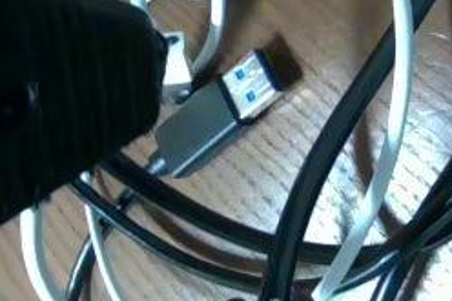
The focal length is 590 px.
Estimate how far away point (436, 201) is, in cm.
11.4
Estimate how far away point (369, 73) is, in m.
0.109
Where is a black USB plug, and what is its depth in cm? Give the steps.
Pixel: (237, 95)
Edge pixels: (194, 93), (233, 136)
Apparent size = sqrt((233 - 194)^2 + (136 - 93)^2) = 58 px
Real size ≈ 1.4 cm
Depth = focal length * real size / apparent size = 590 * 1.4 / 58 = 14.2 cm
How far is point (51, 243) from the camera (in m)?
0.197
